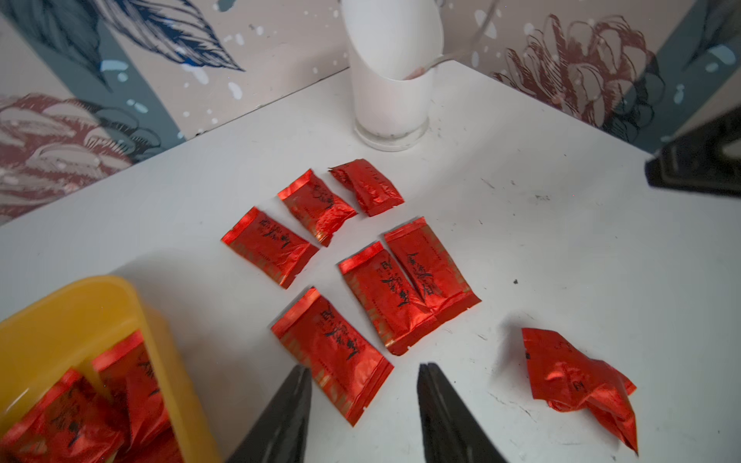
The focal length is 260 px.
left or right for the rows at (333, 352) left
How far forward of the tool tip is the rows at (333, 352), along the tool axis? 9.7 centimeters
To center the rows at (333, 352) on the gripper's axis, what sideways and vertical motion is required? left by 3.0 centimeters; down by 11.0 centimeters
